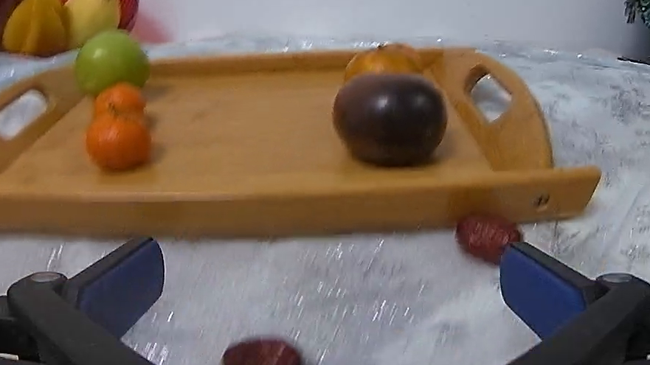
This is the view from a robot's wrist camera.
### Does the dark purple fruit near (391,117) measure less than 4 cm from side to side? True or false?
False.

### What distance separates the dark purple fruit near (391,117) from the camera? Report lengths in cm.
About 28.7 cm from the camera.

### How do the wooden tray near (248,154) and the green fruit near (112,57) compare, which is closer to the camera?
The wooden tray.

